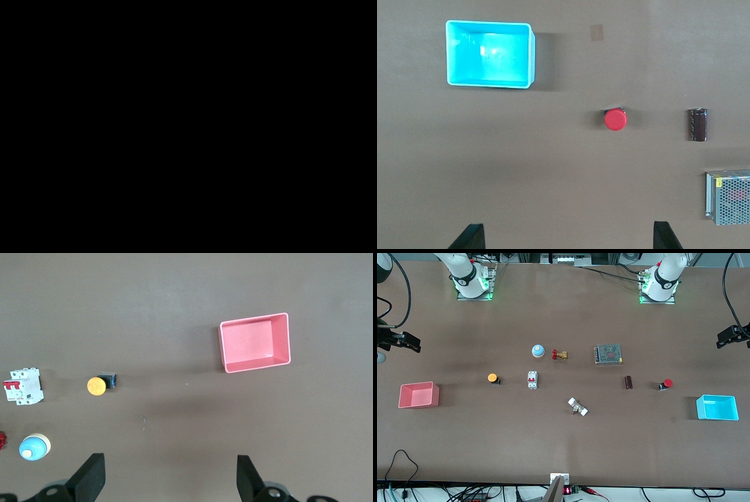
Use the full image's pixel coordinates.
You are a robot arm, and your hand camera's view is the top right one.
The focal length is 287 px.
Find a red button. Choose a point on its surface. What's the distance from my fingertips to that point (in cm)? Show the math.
Where the fingertips would meet: pixel (571, 229), depth ≈ 16.4 cm
Red button: pixel (615, 120), depth ≈ 49.0 cm
Forward = object depth - fingertip depth = 49.0 - 16.4 = 32.6 cm
Right of the fingertips ≈ 5.6 cm
Down from the fingertips ≈ -6.5 cm
Distance = √(forward² + right² + down²) = √(32.6² + 5.6² + (-6.5)²) = 33.7 cm
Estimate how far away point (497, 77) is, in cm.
55.8
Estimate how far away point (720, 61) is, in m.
0.55
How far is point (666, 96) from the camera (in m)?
0.56
